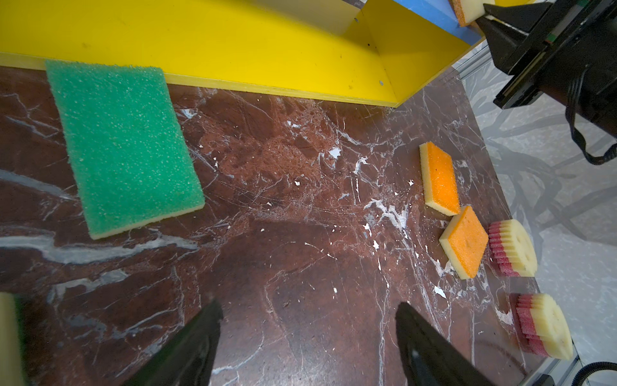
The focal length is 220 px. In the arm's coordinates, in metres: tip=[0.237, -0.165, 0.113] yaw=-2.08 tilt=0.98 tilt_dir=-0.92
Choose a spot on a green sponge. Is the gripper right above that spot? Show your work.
Green sponge: pixel (127, 147)
Where the gripper would land: (237, 305)
Offset right in the image ≈ -0.096 m
Offset up in the image ≈ 0.098 m
Image right, in the arm's axes = (cos(yaw), sin(yaw)) = (cos(-2.08), sin(-2.08)) = (-0.487, -0.873)
Image up, in the arm's axes = (-sin(yaw), cos(yaw)) = (0.873, -0.487)
Move = offset right × image right + offset up × image up = -0.096 × (-0.487, -0.873) + 0.098 × (0.873, -0.487) = (0.132, 0.036) m
New position = tip + move = (0.237, -0.165) + (0.132, 0.036) = (0.369, -0.129) m
Length of the move = √(0.132² + 0.036²) = 0.137 m
Lined up (within 0.02 m)? 0.137 ≥ 0.02, so no
